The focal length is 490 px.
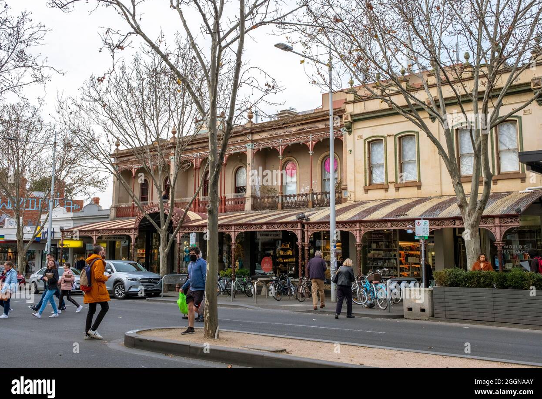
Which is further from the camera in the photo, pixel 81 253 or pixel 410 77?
pixel 81 253

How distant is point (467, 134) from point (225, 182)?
13.2 m

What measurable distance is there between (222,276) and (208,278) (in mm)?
14504

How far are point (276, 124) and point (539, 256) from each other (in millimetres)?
13168

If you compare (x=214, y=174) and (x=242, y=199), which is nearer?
(x=214, y=174)

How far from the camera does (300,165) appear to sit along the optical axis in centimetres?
2498

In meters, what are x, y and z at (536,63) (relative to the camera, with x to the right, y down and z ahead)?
(9.24, -4.73, 16.84)

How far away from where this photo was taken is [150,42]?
9455 mm

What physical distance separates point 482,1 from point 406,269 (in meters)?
11.2

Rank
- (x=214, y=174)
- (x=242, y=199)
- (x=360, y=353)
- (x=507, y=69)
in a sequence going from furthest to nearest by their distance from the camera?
1. (x=242, y=199)
2. (x=507, y=69)
3. (x=214, y=174)
4. (x=360, y=353)

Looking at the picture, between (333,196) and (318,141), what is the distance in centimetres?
660

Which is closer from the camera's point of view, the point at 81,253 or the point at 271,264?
the point at 271,264

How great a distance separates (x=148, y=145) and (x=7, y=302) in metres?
10.1

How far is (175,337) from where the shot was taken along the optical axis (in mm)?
8469

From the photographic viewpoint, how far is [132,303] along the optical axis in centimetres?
1778

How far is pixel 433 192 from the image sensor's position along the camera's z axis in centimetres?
1947

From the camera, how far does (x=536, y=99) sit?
56.0ft

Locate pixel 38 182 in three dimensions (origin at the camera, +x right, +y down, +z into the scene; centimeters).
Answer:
(-1610, -118, 3367)

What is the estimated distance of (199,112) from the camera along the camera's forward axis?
2058cm

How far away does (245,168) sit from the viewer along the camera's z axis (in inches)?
1059

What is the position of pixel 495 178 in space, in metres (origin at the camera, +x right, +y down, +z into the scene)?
(8.28, -0.77, 17.91)

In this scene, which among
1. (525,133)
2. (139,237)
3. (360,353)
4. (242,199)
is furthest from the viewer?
(139,237)

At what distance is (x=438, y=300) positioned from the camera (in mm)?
13241
